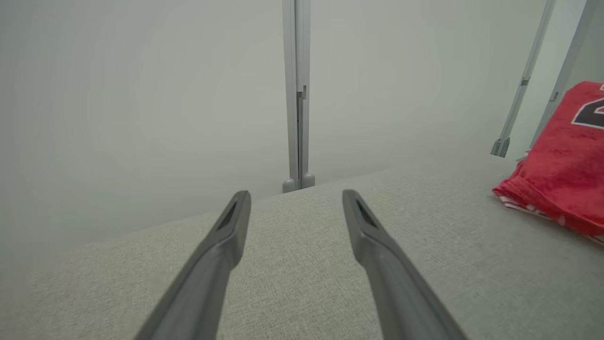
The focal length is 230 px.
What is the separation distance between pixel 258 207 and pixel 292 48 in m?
0.44

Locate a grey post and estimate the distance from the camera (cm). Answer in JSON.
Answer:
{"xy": [296, 95], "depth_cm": 64.3}

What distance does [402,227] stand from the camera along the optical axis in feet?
1.00

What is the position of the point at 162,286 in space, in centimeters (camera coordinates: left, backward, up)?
(14.8, -23.5, -11.2)

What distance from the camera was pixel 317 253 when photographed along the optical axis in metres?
0.27

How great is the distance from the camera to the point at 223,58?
530 mm

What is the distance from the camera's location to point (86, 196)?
0.53 metres

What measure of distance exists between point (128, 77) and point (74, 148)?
198 millimetres

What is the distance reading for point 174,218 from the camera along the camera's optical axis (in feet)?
2.10

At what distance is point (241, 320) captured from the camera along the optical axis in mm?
200

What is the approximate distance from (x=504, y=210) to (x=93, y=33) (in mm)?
783

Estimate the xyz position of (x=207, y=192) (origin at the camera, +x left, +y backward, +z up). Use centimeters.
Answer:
(27.2, -65.3, -4.0)

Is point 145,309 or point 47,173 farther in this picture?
point 47,173

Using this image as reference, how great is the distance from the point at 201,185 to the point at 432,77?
0.84 meters

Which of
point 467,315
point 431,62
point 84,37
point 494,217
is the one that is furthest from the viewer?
point 431,62

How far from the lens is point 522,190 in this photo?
0.33 meters

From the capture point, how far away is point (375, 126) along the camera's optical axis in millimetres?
798

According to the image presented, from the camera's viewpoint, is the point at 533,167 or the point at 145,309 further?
the point at 533,167
